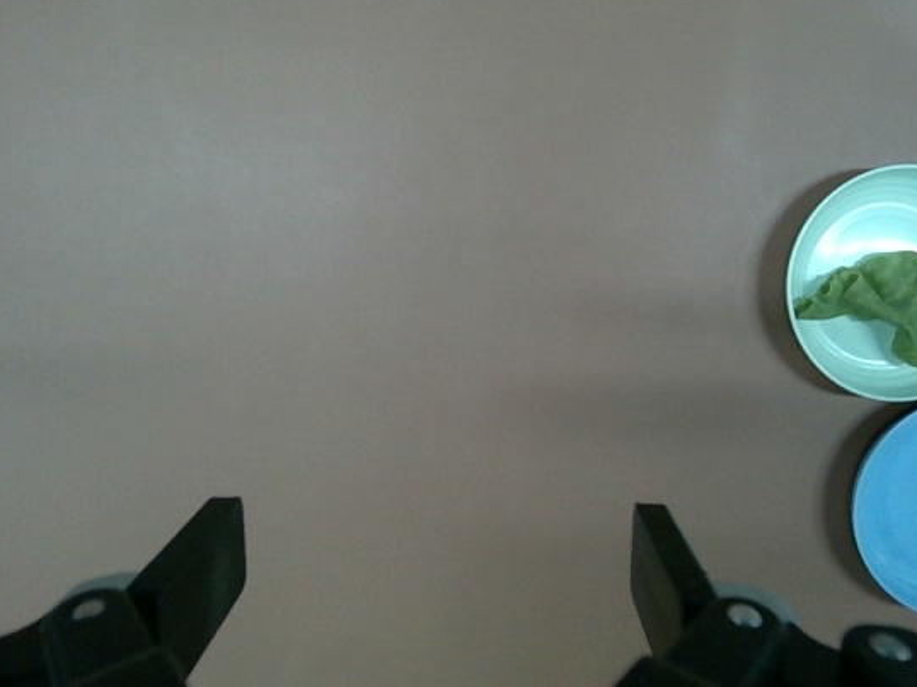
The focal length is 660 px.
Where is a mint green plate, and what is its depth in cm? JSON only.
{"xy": [893, 208], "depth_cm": 56.5}
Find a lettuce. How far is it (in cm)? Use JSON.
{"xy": [905, 290], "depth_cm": 55.5}
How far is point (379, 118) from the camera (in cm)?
55.0
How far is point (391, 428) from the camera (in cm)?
56.5
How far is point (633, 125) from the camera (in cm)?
55.8
